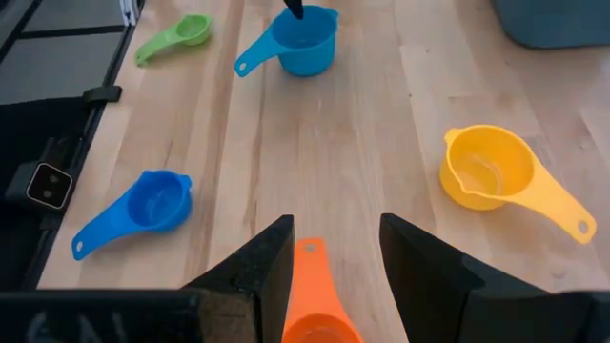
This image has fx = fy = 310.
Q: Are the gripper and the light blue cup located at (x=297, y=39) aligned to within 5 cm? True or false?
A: False
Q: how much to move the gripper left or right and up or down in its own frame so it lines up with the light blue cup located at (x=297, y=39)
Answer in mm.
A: Left: 24 mm, up: 81 mm
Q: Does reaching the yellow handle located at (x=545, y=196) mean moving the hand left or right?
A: Right
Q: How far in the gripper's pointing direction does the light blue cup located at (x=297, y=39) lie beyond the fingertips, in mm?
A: 381 mm
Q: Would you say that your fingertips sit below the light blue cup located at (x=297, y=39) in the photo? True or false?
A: True
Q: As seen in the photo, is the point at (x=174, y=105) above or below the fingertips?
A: Above
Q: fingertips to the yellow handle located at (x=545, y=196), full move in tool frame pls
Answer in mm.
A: Right: 199 mm, down: 57 mm, forward: 148 mm
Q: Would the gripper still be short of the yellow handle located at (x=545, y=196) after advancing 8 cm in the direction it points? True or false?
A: True
